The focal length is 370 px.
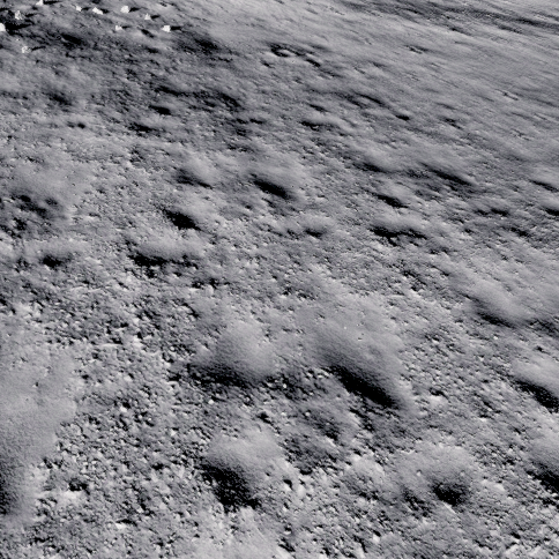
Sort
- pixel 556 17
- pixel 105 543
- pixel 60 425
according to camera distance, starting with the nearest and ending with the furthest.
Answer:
1. pixel 105 543
2. pixel 60 425
3. pixel 556 17

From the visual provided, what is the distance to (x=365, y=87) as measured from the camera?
11297 mm

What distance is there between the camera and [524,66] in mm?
14614

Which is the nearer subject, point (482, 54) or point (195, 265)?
point (195, 265)

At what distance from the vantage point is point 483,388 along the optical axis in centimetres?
488

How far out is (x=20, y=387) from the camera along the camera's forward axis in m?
4.15

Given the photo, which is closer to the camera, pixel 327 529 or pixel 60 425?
pixel 327 529

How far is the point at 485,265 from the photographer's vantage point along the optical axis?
6.47 m

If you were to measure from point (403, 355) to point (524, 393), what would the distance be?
62.3 inches

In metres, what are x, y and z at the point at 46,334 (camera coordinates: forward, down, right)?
(4.61, 0.67, -2.91)

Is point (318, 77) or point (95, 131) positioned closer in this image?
point (95, 131)

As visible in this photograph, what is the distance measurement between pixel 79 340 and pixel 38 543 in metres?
2.06

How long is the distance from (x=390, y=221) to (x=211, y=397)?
4.63 metres

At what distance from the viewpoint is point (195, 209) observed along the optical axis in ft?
21.4

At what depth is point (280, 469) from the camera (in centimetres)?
395

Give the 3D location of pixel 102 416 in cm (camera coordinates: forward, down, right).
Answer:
(407, 148, -193)

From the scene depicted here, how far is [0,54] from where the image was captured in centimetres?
973

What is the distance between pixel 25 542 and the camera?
331cm

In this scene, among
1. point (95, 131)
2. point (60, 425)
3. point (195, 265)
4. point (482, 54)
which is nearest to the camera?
point (60, 425)

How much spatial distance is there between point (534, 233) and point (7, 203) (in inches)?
377

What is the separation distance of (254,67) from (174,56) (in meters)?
2.50

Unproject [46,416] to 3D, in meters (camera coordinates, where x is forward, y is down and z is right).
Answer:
(3.99, 1.46, -2.50)

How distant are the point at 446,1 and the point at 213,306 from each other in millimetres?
25680
